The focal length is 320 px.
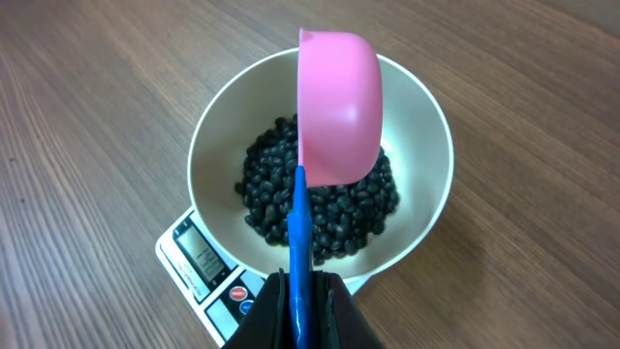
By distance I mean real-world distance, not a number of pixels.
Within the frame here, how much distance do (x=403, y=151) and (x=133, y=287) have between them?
0.268m

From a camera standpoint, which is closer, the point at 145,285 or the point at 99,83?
the point at 145,285

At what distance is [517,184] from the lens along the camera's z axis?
27.4 centimetres

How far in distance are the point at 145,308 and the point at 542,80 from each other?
1.425 ft

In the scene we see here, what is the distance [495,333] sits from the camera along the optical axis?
0.235m

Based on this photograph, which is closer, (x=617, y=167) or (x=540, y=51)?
(x=617, y=167)

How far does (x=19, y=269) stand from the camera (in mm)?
310

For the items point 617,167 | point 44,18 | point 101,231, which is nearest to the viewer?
point 617,167

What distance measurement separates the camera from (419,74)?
1.086ft

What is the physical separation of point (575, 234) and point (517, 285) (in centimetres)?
6.6

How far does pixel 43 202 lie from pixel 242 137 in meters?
0.254

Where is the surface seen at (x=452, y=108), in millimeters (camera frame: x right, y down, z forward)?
(145, -65, 311)

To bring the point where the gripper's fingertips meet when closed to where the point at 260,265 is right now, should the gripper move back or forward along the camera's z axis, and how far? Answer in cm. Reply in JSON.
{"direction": "forward", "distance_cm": 9.4}

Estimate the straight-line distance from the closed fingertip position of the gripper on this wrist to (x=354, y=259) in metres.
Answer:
0.133

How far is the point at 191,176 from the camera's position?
204 millimetres

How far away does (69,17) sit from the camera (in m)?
0.449

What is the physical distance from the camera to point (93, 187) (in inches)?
13.14

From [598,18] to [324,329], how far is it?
43.4 cm

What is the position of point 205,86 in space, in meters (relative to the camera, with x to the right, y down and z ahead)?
(-0.117, -0.101, 0.364)

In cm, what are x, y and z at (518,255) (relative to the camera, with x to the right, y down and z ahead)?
(17.2, 6.6, 25.2)

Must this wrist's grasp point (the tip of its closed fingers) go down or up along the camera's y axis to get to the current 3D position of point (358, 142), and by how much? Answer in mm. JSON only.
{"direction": "up", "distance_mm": 47}

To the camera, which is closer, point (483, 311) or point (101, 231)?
point (483, 311)

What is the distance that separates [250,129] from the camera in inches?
10.14

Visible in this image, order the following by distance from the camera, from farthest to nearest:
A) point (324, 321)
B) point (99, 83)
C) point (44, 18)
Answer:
1. point (44, 18)
2. point (99, 83)
3. point (324, 321)

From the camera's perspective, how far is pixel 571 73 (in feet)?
1.007

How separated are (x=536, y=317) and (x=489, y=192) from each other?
0.101 metres

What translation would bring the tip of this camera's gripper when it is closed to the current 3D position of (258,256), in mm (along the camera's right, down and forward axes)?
(-31, 19, 109)
